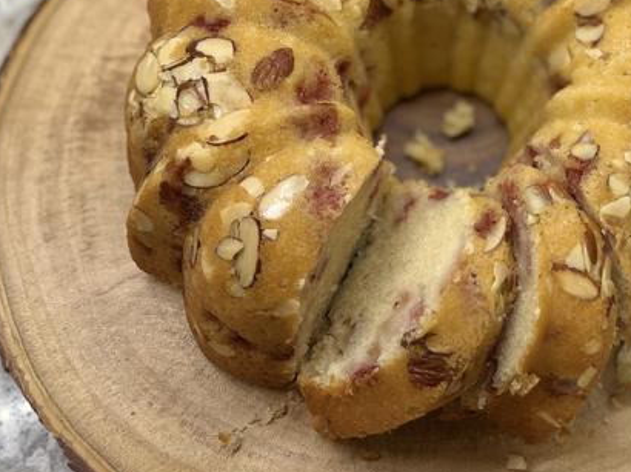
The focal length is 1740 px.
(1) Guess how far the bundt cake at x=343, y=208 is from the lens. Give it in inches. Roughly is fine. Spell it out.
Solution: Twenty-five inches.
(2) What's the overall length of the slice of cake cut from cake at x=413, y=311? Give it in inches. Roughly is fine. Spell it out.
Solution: Four inches.
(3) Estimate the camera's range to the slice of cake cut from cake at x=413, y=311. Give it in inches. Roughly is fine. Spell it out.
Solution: Twenty-six inches.
